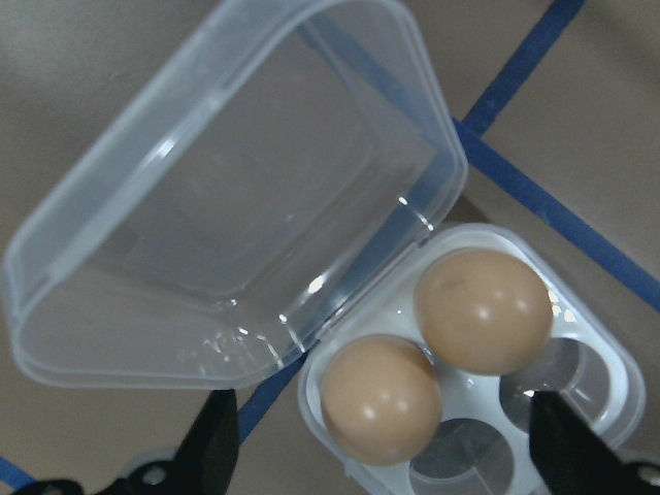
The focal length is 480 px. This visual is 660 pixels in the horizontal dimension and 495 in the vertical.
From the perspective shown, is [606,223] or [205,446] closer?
[205,446]

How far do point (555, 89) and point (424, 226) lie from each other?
0.255 ft

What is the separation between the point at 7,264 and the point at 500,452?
0.716ft

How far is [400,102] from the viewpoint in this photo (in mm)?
189

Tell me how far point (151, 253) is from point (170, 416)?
0.073 meters

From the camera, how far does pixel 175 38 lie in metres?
0.186

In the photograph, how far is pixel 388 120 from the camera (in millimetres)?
190

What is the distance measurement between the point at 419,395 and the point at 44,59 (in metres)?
0.190

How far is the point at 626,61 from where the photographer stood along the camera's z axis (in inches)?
7.35

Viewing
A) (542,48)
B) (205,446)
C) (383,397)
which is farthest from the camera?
(542,48)

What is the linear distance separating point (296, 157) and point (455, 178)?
0.065m

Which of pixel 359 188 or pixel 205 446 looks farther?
pixel 359 188

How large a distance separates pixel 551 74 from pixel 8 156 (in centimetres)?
22.1

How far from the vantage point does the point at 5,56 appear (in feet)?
0.616

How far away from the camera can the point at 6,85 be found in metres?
0.190

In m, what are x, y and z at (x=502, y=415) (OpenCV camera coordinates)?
(0.062, 0.062, 0.176)

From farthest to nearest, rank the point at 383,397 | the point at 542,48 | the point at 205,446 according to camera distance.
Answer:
the point at 542,48 > the point at 383,397 > the point at 205,446

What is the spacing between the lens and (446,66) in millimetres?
188

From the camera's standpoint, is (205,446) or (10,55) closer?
(205,446)

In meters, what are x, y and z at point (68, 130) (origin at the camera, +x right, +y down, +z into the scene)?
(-0.107, -0.048, 0.192)

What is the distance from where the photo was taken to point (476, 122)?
0.191 meters

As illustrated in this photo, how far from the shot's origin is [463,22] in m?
0.185

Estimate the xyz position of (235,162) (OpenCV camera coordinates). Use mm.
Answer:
(-40, -35, 193)
